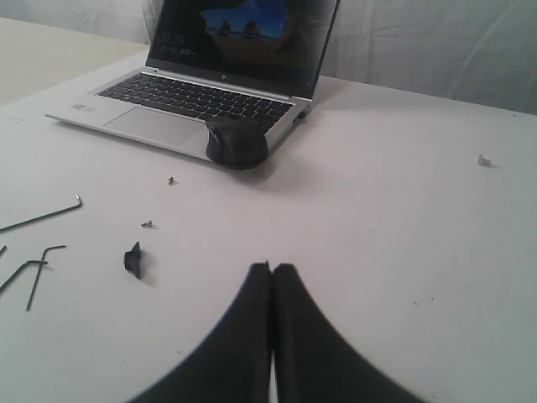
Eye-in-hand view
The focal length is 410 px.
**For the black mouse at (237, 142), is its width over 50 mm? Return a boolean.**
True

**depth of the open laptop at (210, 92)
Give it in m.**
0.618 m.

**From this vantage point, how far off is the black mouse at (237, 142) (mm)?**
440 mm.

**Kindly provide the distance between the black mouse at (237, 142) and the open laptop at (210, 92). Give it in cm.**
20.7 cm.

